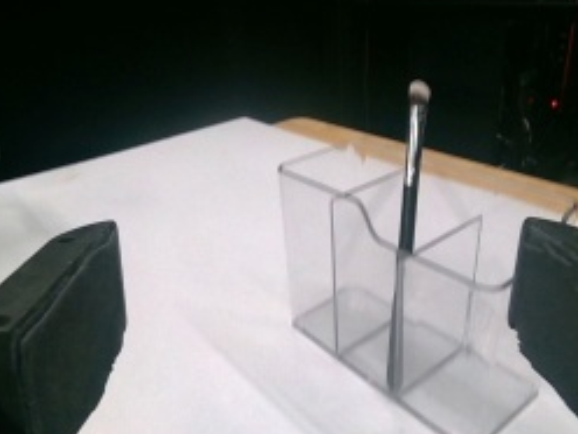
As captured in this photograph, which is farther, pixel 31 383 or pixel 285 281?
pixel 285 281

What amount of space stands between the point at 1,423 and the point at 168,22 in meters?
1.04

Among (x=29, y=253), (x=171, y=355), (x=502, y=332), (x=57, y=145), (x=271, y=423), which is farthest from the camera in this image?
(x=57, y=145)

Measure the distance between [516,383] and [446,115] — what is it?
1.60 m

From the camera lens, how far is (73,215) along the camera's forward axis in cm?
47.4

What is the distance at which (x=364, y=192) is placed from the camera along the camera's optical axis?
0.25 metres

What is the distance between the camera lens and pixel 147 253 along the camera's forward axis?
15.81 inches

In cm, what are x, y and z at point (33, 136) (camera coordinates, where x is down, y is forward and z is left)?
(-14.0, 86.0, 44.3)

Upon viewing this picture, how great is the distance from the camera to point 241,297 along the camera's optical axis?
34.0cm

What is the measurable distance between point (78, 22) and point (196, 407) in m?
0.81

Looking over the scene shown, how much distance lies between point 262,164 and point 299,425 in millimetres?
361

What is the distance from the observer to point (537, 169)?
1956 mm

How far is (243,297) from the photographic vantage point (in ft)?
1.11

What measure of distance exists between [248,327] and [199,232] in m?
0.14

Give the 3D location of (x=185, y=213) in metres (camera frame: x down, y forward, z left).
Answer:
(-0.003, 0.462, 0.095)

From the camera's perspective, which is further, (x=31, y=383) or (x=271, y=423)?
(x=271, y=423)

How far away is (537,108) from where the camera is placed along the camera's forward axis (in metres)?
1.93

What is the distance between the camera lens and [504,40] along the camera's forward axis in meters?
1.53

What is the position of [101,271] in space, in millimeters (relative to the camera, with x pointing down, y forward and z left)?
(9, 85, 32)

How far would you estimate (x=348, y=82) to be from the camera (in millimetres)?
1448

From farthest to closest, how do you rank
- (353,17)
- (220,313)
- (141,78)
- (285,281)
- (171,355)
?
(353,17), (141,78), (285,281), (220,313), (171,355)

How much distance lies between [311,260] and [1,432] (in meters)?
0.21

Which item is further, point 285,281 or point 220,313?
point 285,281
